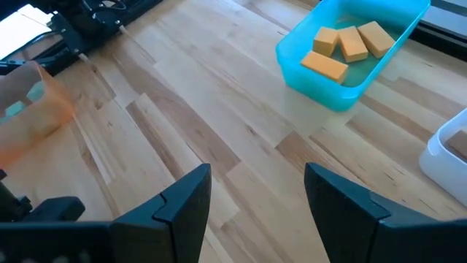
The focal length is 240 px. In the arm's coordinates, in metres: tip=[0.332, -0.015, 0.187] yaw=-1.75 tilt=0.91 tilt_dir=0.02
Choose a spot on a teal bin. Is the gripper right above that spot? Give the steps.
Teal bin: pixel (321, 86)
Spot straight below the gripper: (290, 230)
Gap right in the image ≈ 0.060 m
Gap up in the image ≈ 0.164 m
Image right, in the arm's axes = (cos(yaw), sin(yaw)) = (cos(-1.75), sin(-1.75)) = (-0.178, -0.984)
Image up, in the arm's axes = (-sin(yaw), cos(yaw)) = (0.984, -0.178)
Move = gap right × image right + gap up × image up = 0.060 × (-0.178, -0.984) + 0.164 × (0.984, -0.178) = (0.151, -0.088) m
Target = tip + move = (0.332, -0.015) + (0.151, -0.088) = (0.483, -0.103) m
Length of the move = √(0.151² + (-0.088)²) = 0.175 m
Lined up (within 0.02 m)? 0.175 ≥ 0.02, so no
